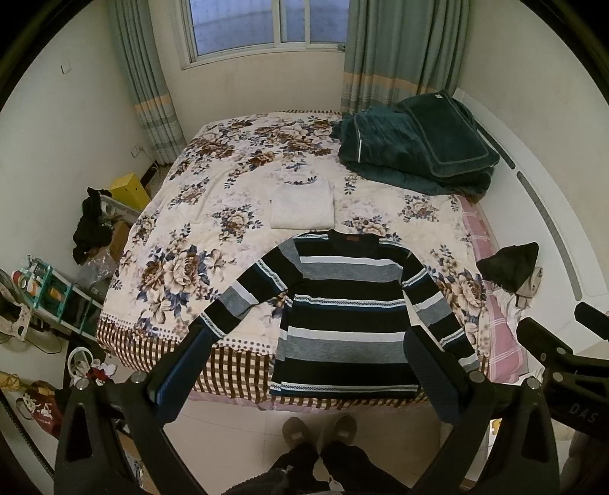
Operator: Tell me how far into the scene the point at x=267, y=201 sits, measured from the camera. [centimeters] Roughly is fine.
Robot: 94 centimeters
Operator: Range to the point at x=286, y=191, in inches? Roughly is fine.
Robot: 36 inches
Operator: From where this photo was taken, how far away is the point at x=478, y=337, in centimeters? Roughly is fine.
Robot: 54 centimeters
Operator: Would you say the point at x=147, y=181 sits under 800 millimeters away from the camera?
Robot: no
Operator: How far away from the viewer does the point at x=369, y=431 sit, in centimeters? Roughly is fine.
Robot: 87 centimeters
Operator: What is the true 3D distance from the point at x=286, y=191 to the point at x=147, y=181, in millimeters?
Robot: 1515 millimeters
